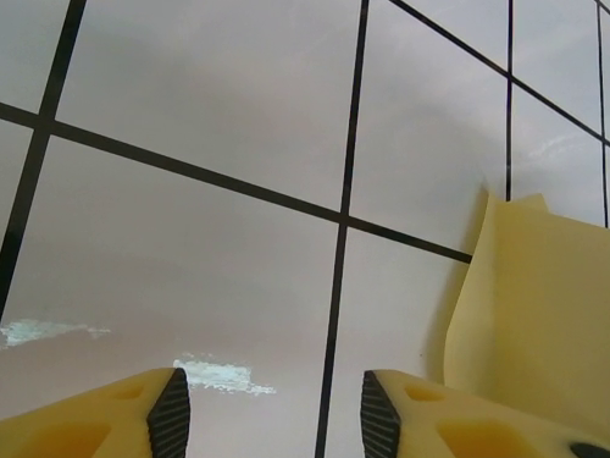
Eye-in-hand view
Along the camera's viewing axis, the paper plane at 558,324 is 0.209 m out.
Relative to the camera, the spot at 520,371 sits at a depth of 0.213 m.
Relative to the camera, the spot at 229,193 sits at a depth of 0.145 m.
